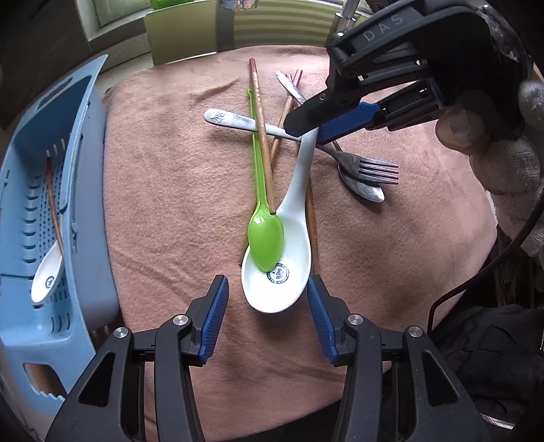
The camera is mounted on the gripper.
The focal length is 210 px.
Q: what depth is the white spoon @ column 282, row 251 at
Answer in a sentence.
A: The depth of the white spoon @ column 282, row 251 is 13.4 cm.
Q: Please tell me the depth of the point at column 300, row 234 as seen from the camera. Answer in a sentence.
A: The point at column 300, row 234 has a depth from the camera of 13.8 cm.
Q: depth of the bench @ column 169, row 190
Answer in a sentence.
A: In this image, the depth of the bench @ column 169, row 190 is roughly 14.9 cm.
Q: Is the point at column 207, row 366 farther from the camera than the point at column 359, row 341, or is it the other way around? Answer in a sentence.
A: Comparing the point at column 359, row 341 and the point at column 207, row 366, the more distant object is the point at column 207, row 366.
